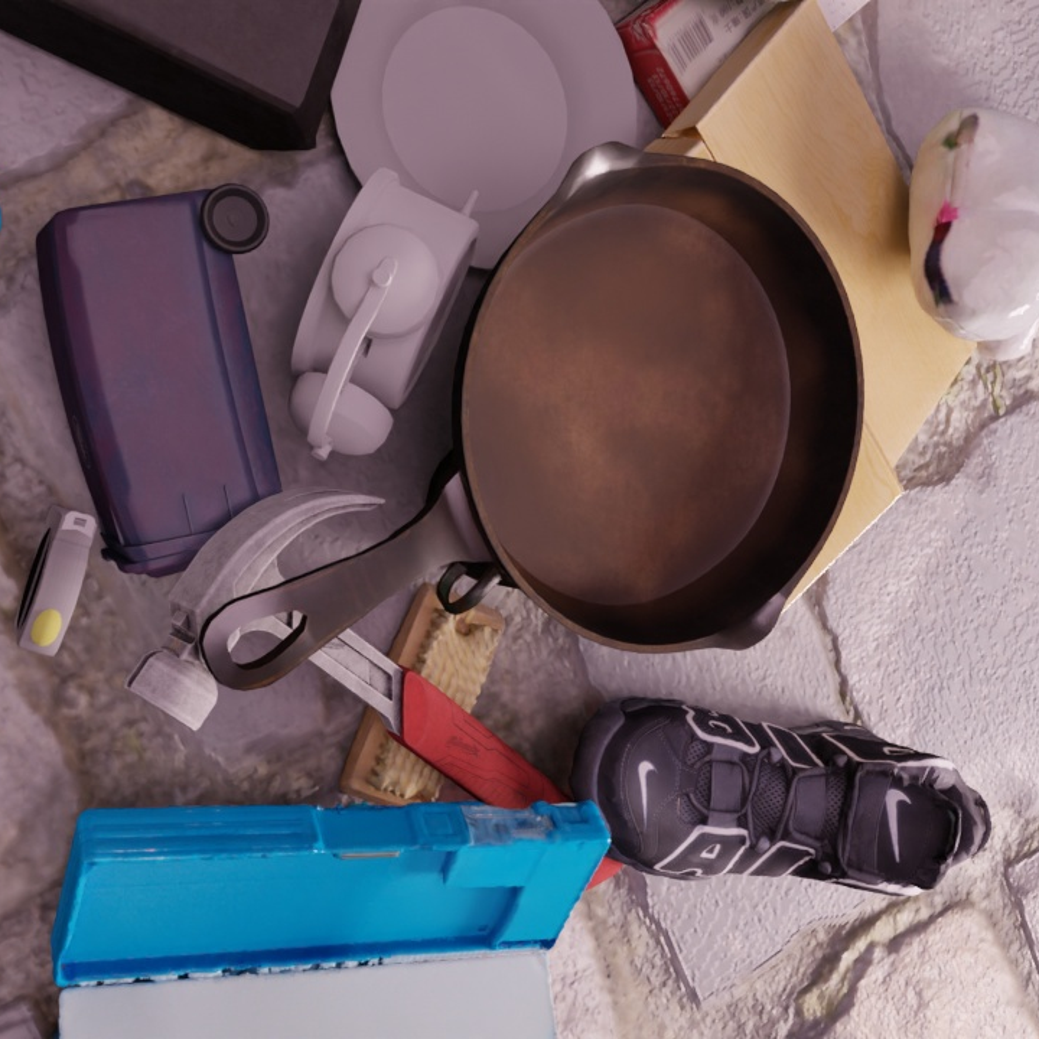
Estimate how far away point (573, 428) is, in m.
0.581
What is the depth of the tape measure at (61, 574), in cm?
59.2
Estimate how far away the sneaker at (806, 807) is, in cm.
70.2
